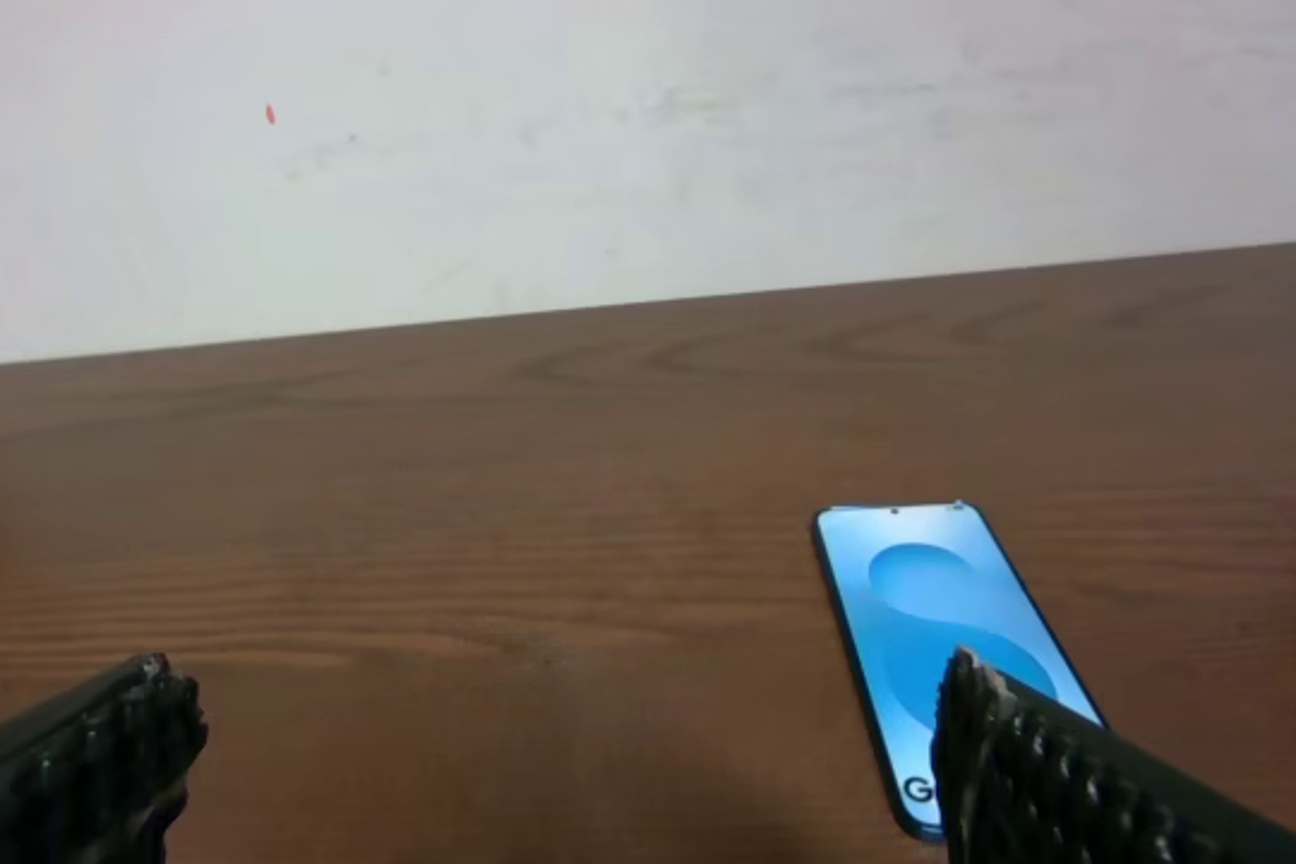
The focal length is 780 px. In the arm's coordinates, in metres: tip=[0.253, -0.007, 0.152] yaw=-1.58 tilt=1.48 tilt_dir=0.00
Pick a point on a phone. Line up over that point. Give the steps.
Phone: pixel (927, 586)
Going straight down, the gripper lands: below the image
Offset right in the image ≈ 0.130 m
Offset up in the image ≈ 0.177 m
Image right, in the arm's axes = (cos(yaw), sin(yaw)) = (cos(-1.58), sin(-1.58)) = (-0.009, -1.000)
Image up, in the arm's axes = (-sin(yaw), cos(yaw)) = (1.000, -0.009)
Move = offset right × image right + offset up × image up = 0.130 × (-0.009, -1.000) + 0.177 × (1.000, -0.009) = (0.176, -0.132) m
New position = tip + move = (0.253, -0.007) + (0.176, -0.132) = (0.429, -0.139) m
Distance to move = √(0.176² + (-0.132)²) = 0.220 m
Lined up before moving (within 0.02 m)? 0.220 ≥ 0.02, so no
